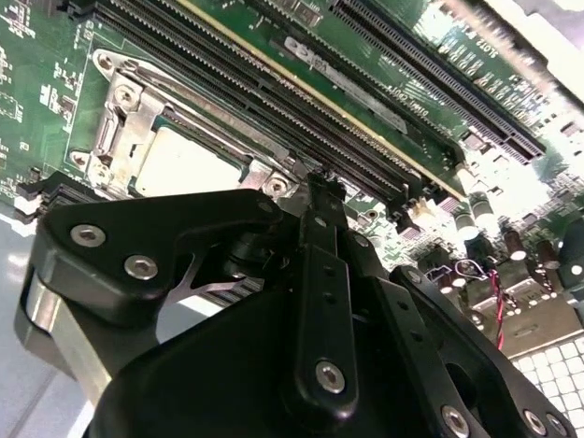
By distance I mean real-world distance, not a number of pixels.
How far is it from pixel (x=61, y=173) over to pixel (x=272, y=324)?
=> roughly 16 cm
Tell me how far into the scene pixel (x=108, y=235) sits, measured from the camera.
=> Maybe 7 cm.
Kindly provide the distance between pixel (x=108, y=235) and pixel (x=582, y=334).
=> ~18 cm
